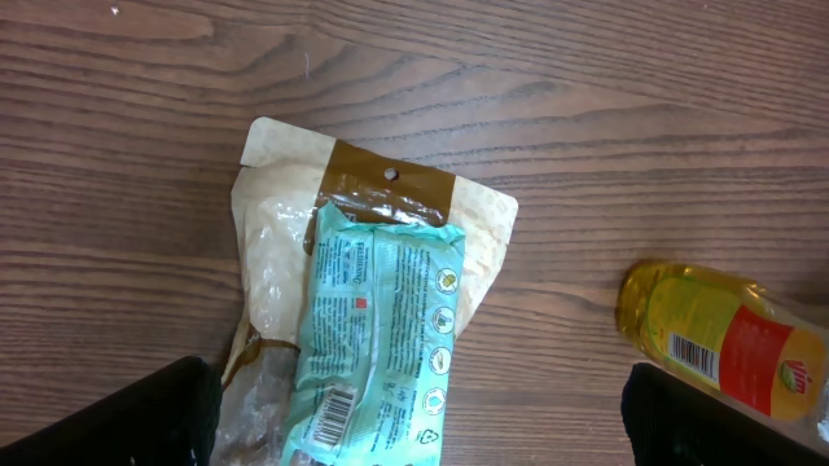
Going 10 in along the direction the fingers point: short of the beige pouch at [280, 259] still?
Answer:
No.
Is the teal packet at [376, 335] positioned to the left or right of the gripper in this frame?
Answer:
Left.
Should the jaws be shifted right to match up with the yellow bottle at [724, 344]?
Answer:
Yes.
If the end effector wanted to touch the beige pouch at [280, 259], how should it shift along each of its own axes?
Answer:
Left 2.6 in; down 1.2 in; forward 4.3 in.
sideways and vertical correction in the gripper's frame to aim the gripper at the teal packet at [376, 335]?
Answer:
Left 0.7 in; down 2.4 in.
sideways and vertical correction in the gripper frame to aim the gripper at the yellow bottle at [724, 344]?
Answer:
Right 6.2 in; down 2.8 in.
